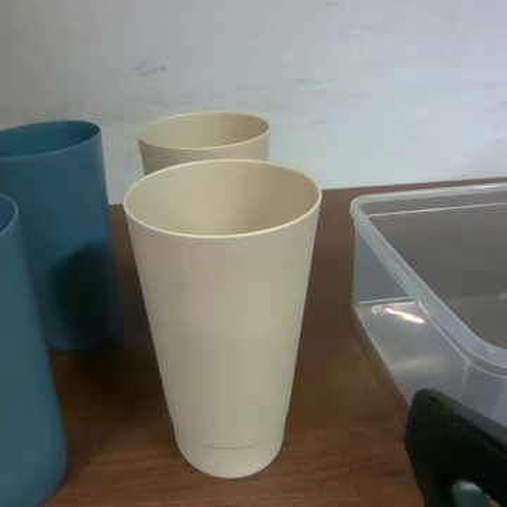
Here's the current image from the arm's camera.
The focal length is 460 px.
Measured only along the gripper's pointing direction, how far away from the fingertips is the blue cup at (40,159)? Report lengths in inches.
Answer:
about 8.2 inches
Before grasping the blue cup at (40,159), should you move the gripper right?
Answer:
no
